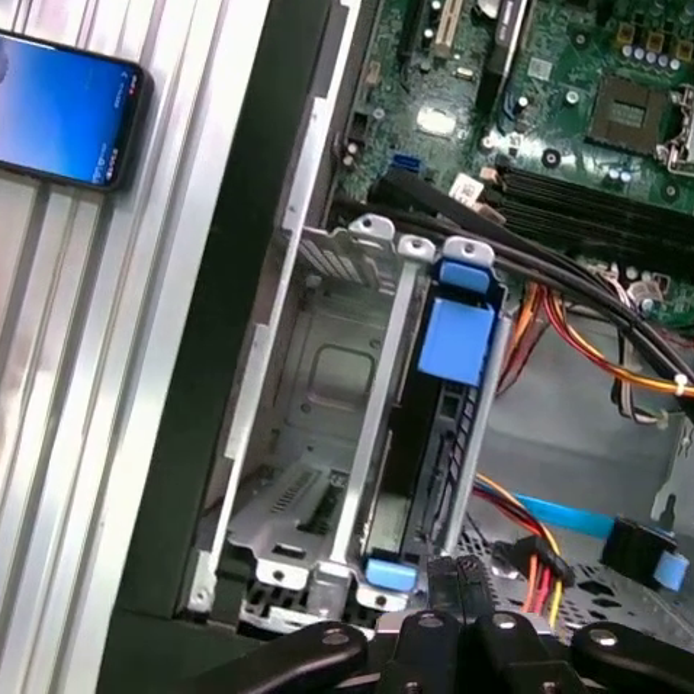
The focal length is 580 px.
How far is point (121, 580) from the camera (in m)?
0.177
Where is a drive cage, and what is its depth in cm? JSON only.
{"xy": [321, 433], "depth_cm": 35.0}
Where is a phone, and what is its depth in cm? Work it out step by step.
Location: (47, 98)
Edge pixels: (24, 169), (55, 46)
Apparent size = √((55 − 24)² + (169 − 46)²) = 127 px
Actual size ≈ 7.6 cm
Depth = focal length × actual size / apparent size = 580 × 7.6 / 127 = 34.7 cm
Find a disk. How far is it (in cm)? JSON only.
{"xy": [450, 346], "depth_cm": 19.8}
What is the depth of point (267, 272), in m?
0.183
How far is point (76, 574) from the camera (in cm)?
34.9
